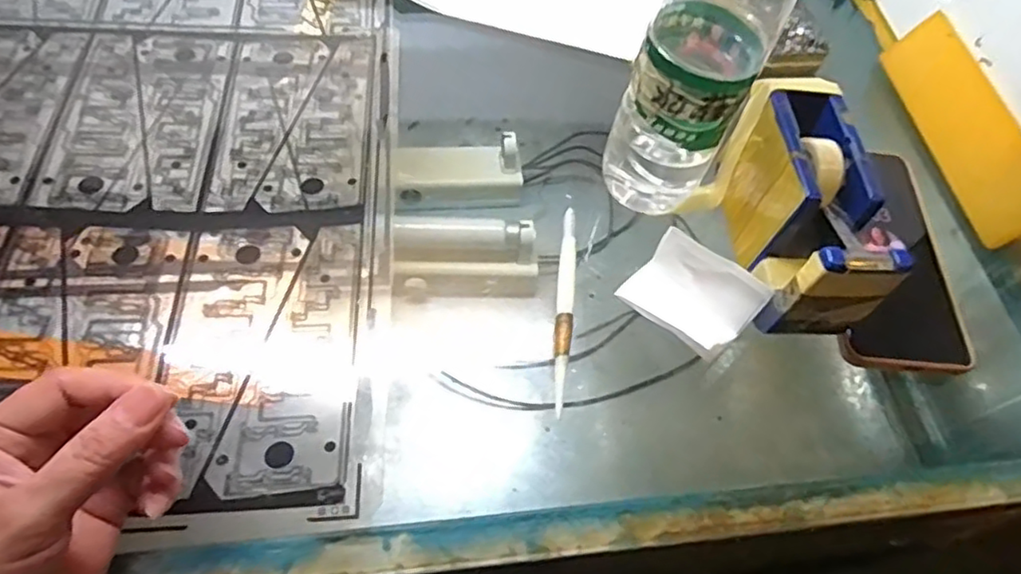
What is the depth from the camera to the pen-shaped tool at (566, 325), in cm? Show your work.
Edge pixels: (570, 208), (558, 418)
Real size across the line of sight ≈ 12.0 cm
Apparent size = √((570 - 558)² + (418 - 208)²) = 210 px
Focal length ≈ 630 px
Distance from the camera = focal length · real size / apparent size = 630 · 12.0 / 210 = 36.0 cm
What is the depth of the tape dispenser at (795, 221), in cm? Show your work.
Edge pixels: (750, 87), (894, 290)
Real size across the line of sight ≈ 14.1 cm
Apparent size = √((894 - 750)² + (290 - 87)²) = 249 px
Distance from the camera = focal length · real size / apparent size = 630 · 14.1 / 249 = 35.7 cm
